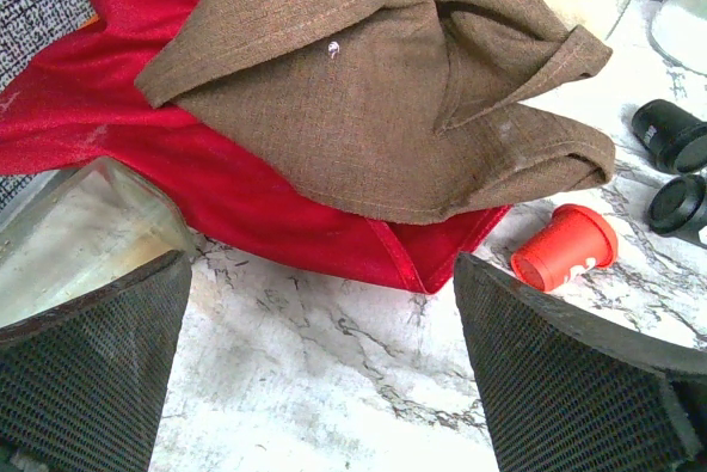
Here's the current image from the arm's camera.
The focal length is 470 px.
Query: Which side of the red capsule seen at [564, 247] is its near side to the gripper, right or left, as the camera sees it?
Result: Left.
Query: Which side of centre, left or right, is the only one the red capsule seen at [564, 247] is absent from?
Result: Left.
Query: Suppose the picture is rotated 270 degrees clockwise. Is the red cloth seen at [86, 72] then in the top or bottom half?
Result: Bottom.
